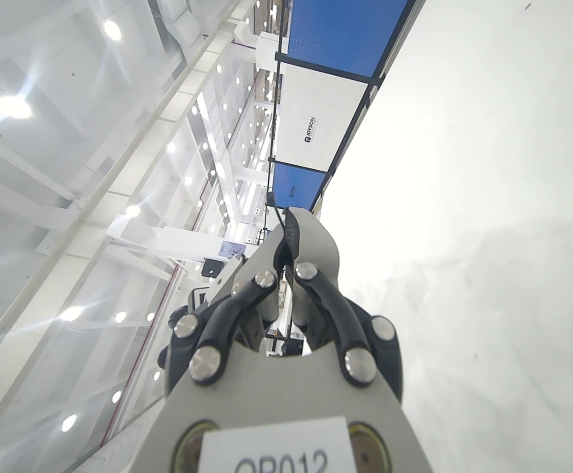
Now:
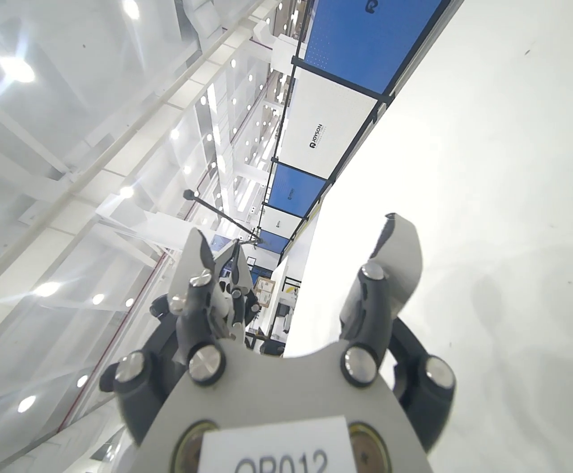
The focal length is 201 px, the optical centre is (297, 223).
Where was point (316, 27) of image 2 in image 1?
[295, 18]
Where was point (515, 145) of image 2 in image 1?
[522, 114]
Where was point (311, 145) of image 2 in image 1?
[306, 139]
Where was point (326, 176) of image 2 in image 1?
[325, 169]
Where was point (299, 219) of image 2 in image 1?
hidden
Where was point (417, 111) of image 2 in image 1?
[409, 90]
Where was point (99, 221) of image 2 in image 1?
[110, 242]
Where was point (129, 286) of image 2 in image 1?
[148, 301]
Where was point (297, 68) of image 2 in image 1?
[281, 63]
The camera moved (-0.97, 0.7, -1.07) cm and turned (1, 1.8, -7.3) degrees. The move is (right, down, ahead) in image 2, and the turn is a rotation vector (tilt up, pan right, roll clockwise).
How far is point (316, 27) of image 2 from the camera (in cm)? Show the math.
Same point in image 1: (295, 18)
Lens distortion: small
With the camera's turn undone = (295, 18) rotated by (-1, -1.8, 7.3) degrees = (314, 26)
Parallax in x = 314 - 316 = -2 px, too small to triangulate
Estimated depth: about 146.6 cm
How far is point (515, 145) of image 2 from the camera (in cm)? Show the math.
Same point in image 1: (522, 114)
Lens distortion: small
With the camera's turn undone = (522, 114) rotated by (-1, -1.8, 7.3) degrees = (518, 150)
Parallax in y = 150 - 145 = 5 px, too small to triangulate
Estimated depth: about 14.9 cm
